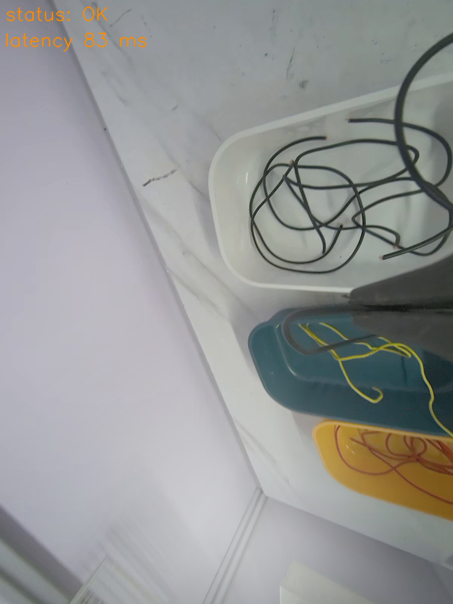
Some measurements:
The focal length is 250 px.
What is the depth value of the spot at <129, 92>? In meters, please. 0.36
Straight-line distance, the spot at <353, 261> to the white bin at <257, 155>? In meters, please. 0.16
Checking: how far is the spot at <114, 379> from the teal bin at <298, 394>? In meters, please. 0.28
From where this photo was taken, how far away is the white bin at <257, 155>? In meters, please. 0.30
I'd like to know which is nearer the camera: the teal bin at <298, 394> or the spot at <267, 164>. spot at <267, 164>
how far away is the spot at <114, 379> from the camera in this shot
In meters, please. 0.41
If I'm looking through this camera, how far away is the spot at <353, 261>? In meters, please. 0.31
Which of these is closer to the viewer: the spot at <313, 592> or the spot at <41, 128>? spot at <41, 128>
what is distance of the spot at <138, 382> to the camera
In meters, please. 0.45
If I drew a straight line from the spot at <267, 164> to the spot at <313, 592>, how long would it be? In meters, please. 0.70
